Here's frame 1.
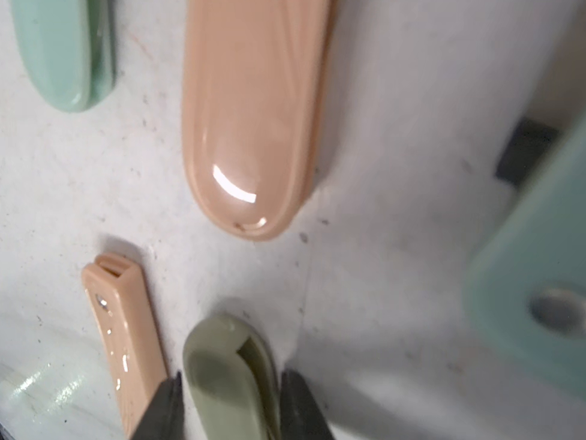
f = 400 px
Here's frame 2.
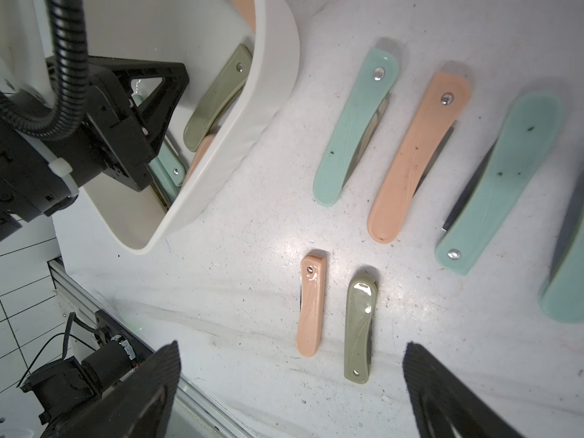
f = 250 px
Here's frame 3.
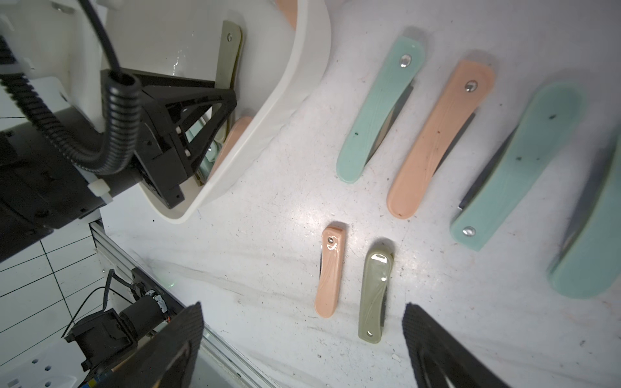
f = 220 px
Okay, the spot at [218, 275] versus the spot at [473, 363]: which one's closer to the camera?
the spot at [473, 363]
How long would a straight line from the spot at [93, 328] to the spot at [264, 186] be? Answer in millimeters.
378 mm
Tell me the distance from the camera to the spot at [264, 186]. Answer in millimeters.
236 mm
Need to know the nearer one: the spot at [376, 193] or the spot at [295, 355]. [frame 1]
the spot at [376, 193]
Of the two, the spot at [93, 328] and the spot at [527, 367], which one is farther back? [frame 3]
the spot at [93, 328]
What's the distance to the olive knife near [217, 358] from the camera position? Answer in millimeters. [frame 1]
94 mm
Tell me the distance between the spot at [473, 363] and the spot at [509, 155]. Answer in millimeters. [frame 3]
114 mm
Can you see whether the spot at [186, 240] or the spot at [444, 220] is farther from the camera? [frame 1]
the spot at [186, 240]
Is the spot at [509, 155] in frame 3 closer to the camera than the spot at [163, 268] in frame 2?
yes
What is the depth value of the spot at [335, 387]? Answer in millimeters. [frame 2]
241 mm
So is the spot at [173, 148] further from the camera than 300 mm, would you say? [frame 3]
no
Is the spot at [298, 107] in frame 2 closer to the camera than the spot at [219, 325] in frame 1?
no
